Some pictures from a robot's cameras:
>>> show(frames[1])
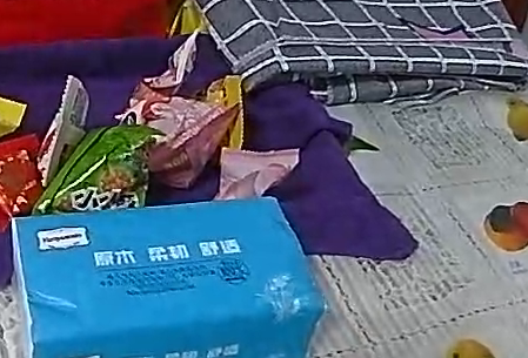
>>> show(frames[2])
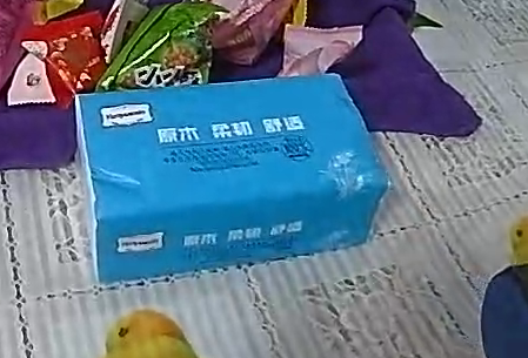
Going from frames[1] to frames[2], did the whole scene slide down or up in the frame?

Up

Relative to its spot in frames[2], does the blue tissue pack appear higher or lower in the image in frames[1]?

Lower

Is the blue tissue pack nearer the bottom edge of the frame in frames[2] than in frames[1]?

No

